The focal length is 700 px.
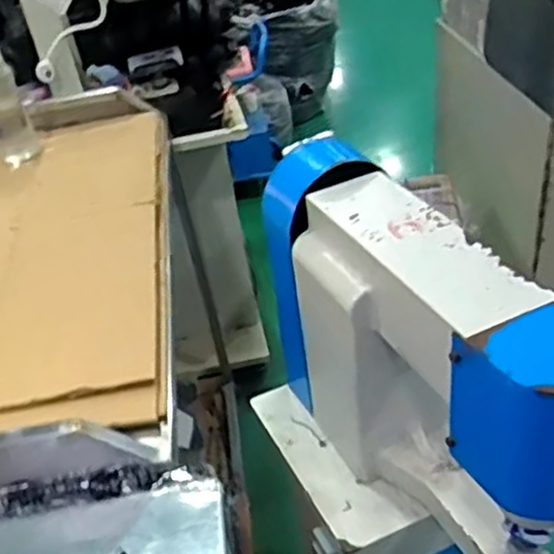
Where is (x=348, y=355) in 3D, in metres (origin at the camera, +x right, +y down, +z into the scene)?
(0.073, 0.083, 0.717)

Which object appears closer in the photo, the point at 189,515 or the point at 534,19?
the point at 189,515

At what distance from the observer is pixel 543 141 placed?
1308 millimetres

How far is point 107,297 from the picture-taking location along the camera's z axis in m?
0.911

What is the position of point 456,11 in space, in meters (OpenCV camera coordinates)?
(0.387, -0.558, 1.610)

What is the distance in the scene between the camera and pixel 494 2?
1417 millimetres

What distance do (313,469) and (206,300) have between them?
0.907 metres

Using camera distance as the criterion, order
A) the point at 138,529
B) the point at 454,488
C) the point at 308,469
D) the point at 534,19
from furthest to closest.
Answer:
1. the point at 534,19
2. the point at 308,469
3. the point at 454,488
4. the point at 138,529

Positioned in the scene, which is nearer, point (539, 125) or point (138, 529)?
point (138, 529)

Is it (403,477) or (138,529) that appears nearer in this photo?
(138,529)

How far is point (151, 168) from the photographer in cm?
118.1

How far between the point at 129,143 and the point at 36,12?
1.486 feet

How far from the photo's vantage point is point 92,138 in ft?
4.381

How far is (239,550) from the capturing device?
137.3 cm

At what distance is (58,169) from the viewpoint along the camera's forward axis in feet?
4.125

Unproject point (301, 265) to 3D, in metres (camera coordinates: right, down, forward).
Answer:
(0.026, -0.009, 0.758)

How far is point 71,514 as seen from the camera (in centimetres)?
66.1

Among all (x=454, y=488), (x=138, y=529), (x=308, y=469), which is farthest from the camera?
(x=308, y=469)

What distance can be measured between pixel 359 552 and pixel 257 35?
211.4 centimetres

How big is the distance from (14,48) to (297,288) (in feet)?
4.456

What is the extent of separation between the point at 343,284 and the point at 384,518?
27.7 cm

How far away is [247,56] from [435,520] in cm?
203.3

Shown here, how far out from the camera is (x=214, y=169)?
1.598 metres
